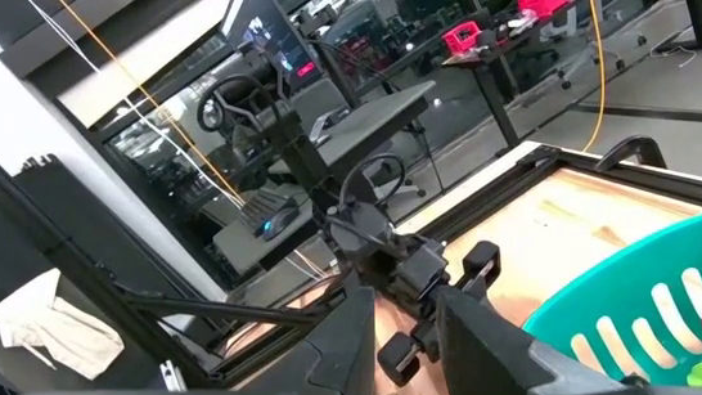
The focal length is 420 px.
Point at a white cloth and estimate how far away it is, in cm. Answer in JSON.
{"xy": [39, 321], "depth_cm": 155.3}
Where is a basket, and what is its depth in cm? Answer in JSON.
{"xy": [619, 321], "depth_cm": 34.6}
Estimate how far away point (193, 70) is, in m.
3.141
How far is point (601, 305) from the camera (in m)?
0.341
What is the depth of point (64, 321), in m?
1.601
